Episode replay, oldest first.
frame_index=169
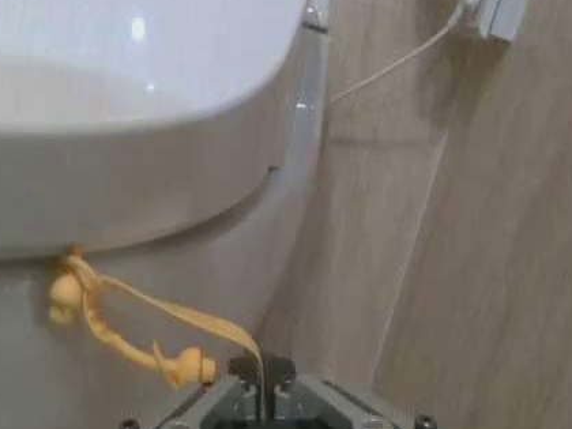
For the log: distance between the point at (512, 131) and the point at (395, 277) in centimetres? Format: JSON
{"answer_cm": 26.7}
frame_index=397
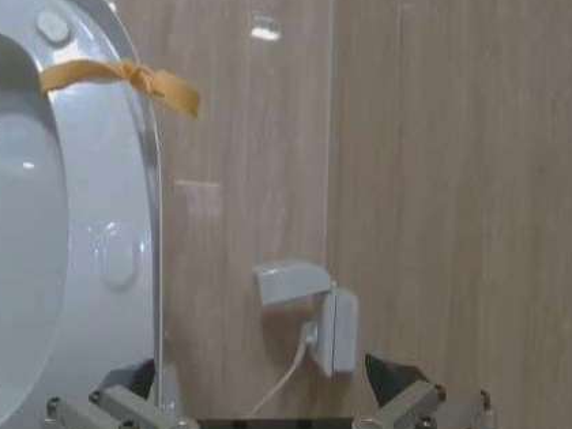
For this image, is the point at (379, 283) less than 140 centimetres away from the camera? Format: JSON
{"answer": true}
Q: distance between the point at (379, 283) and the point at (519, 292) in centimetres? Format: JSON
{"answer_cm": 26.7}
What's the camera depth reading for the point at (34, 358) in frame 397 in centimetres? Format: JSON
{"answer_cm": 41.5}
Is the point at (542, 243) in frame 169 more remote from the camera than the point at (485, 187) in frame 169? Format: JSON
{"answer": false}
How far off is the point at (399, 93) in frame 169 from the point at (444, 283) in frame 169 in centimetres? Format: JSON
{"answer_cm": 25.4}
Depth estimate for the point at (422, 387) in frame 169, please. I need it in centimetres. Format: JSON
{"answer_cm": 72.9}
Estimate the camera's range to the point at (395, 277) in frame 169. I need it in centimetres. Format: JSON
{"answer_cm": 81.5}
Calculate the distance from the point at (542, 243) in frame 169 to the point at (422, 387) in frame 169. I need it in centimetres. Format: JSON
{"answer_cm": 28.2}
